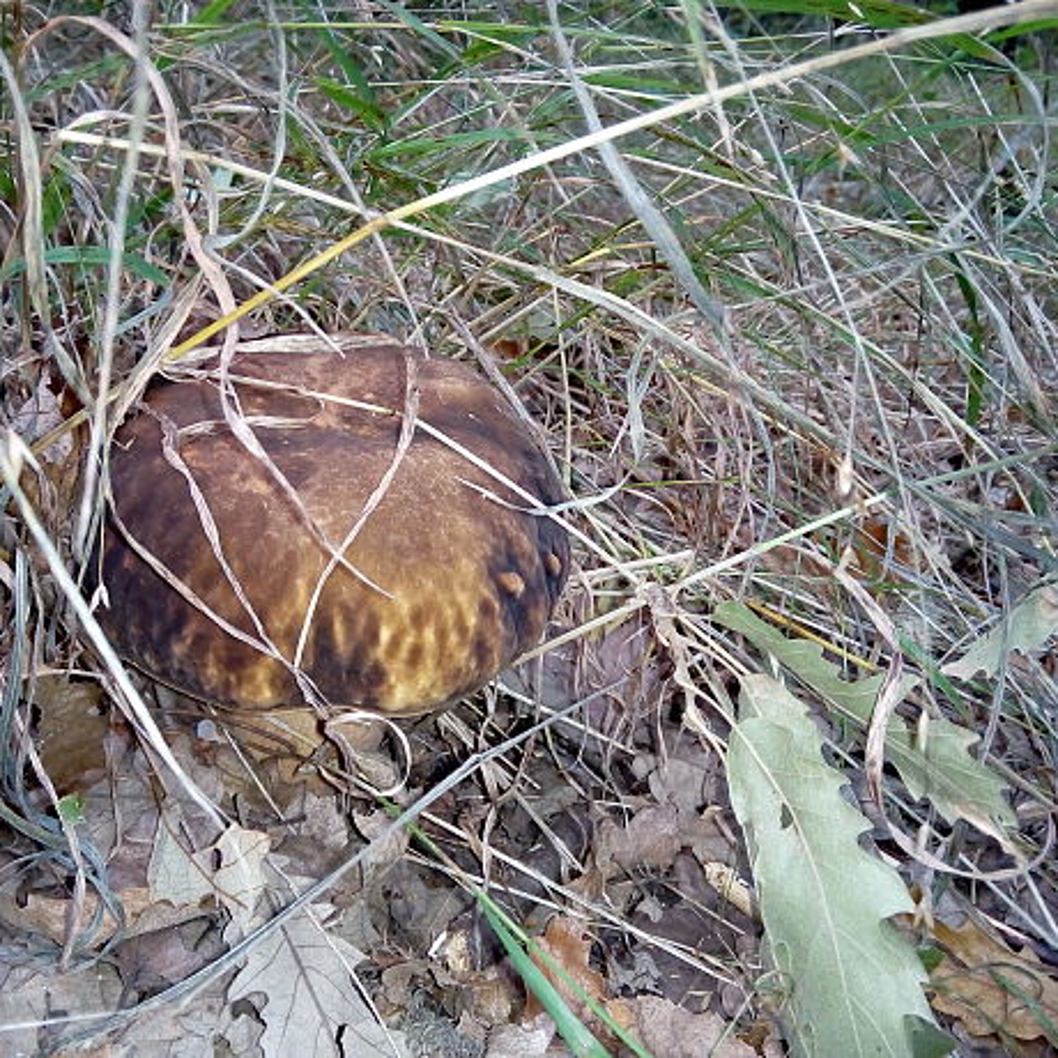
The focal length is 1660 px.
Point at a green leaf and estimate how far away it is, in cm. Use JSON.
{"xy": [902, 744], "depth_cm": 40.5}
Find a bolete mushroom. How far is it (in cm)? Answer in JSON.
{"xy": [295, 511], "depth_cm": 36.1}
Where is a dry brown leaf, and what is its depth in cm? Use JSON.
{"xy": [1006, 990], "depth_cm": 40.8}
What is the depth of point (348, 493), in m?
0.365
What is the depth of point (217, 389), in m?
0.391
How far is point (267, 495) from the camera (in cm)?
36.4
